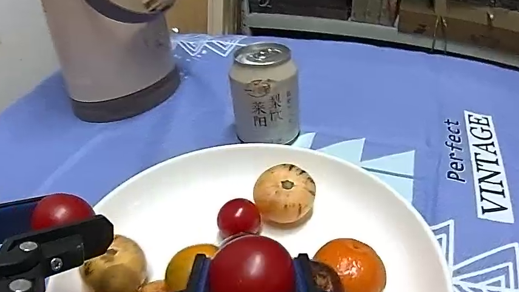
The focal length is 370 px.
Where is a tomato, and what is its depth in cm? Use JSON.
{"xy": [253, 271], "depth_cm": 10.5}
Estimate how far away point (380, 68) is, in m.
0.470
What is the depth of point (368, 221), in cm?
26.3
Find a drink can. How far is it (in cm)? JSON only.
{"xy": [263, 76], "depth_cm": 31.7}
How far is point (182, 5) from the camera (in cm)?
127.3
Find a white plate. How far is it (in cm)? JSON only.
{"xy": [169, 205], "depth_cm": 29.4}
